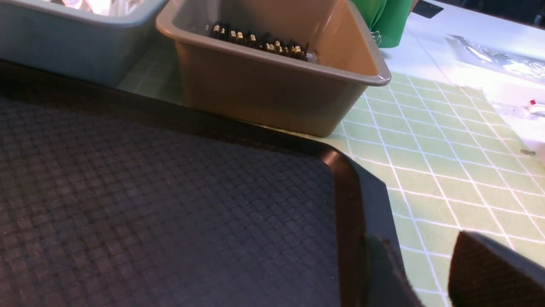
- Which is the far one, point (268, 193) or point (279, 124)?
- Point (279, 124) is farther.
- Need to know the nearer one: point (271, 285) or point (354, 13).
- point (271, 285)
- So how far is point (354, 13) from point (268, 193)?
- The distance is about 32.2 centimeters.
